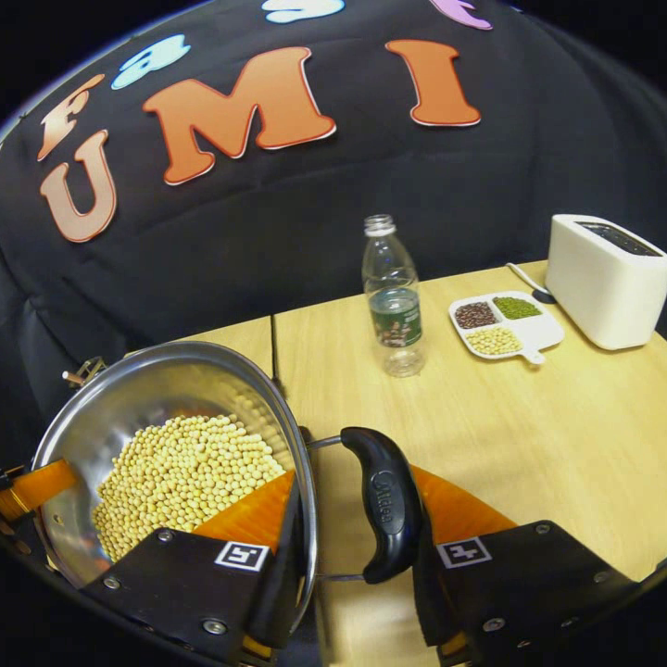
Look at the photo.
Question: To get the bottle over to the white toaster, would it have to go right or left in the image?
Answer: right

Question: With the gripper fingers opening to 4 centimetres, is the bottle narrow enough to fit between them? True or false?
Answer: false

